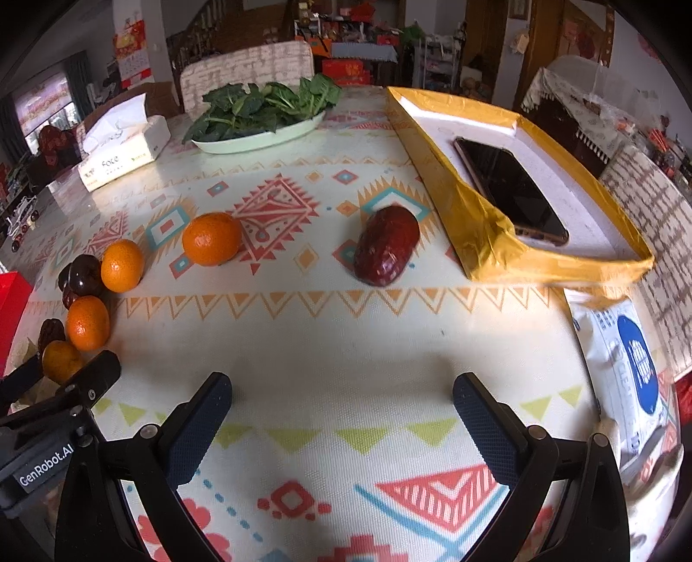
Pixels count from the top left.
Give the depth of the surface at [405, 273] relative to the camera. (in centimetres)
approx. 14.7cm
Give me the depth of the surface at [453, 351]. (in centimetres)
approx. 12.1cm
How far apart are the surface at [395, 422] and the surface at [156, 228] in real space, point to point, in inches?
approx. 8.8in
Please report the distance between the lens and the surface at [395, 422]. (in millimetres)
approx. 104mm
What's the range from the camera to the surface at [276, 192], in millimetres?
approx. 193mm
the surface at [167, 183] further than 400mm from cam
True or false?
false
